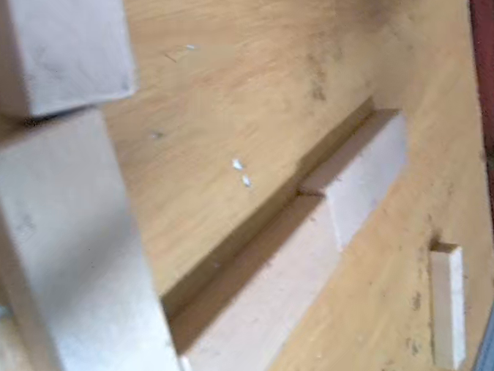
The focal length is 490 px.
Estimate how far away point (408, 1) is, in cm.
31.3
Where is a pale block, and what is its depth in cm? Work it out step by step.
Pixel: (43, 185)
Endpoints: (25, 343), (156, 294)
Apparent size = sqrt((156 - 25)^2 + (343 - 294)^2) = 140 px
Physical size ≈ 3.1 cm
Distance = focal length * physical size / apparent size = 490 * 3.1 / 140 = 10.8 cm
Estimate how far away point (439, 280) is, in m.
0.338
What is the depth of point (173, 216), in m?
0.148
